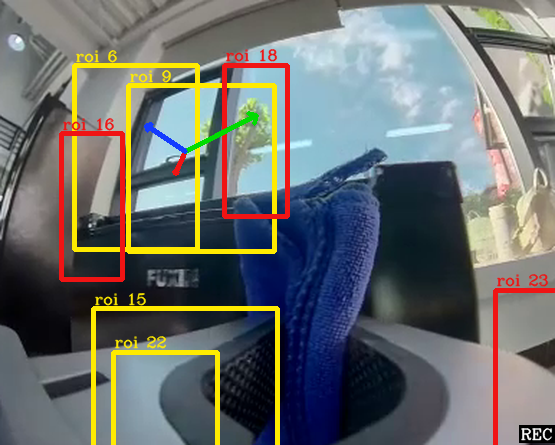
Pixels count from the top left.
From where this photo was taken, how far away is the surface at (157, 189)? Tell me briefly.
The surface at (157, 189) is at a depth of 1.45 m.
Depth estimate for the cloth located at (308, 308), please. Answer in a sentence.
The cloth located at (308, 308) lies at roughly 0.09 m from the camera.
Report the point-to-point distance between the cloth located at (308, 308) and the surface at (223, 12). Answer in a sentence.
The cloth located at (308, 308) and the surface at (223, 12) are 2.45 m apart.
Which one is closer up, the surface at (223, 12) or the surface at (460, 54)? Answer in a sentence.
For the surface at (223, 12) versus the surface at (460, 54), closer to the camera is the surface at (460, 54).
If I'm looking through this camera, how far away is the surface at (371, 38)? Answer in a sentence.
As far as I can tell, the surface at (371, 38) is 1.07 m from the camera.
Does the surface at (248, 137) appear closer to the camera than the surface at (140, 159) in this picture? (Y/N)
Y.
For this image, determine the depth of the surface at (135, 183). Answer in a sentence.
The surface at (135, 183) has a depth from the camera of 1.48 m.
